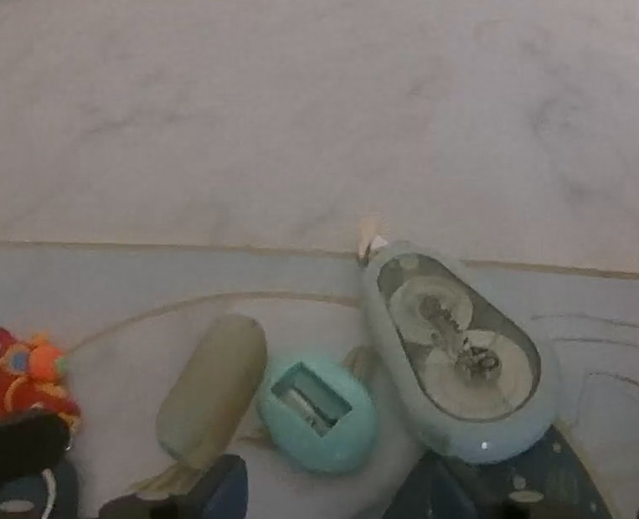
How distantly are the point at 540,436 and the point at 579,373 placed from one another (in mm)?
31

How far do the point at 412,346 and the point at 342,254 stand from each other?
0.198 ft

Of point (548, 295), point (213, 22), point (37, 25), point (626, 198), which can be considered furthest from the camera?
point (37, 25)

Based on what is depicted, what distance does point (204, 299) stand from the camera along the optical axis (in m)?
0.24

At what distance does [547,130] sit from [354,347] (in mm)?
146

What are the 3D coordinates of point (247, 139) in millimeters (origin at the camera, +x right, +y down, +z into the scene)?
(-35, -59, 299)

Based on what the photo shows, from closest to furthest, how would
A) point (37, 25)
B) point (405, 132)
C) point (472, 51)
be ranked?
1. point (405, 132)
2. point (472, 51)
3. point (37, 25)

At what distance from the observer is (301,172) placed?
27.7 cm

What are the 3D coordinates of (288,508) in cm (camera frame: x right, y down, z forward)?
(-1.0, 7.5, 17.8)

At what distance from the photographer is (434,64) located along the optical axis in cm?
32.0

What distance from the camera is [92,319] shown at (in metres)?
0.24

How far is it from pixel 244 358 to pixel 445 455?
70 mm

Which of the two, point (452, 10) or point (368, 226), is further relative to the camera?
point (452, 10)

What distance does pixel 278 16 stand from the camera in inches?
15.03

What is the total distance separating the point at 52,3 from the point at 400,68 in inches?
13.71

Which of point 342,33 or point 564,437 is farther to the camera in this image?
point 342,33

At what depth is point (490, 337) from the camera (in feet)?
0.62

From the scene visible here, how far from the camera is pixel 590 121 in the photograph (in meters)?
0.28

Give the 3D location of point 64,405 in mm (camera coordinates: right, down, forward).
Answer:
(-91, 50, 203)

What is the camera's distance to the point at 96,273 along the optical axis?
257 mm

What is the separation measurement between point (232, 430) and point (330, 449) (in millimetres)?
34

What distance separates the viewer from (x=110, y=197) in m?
0.29
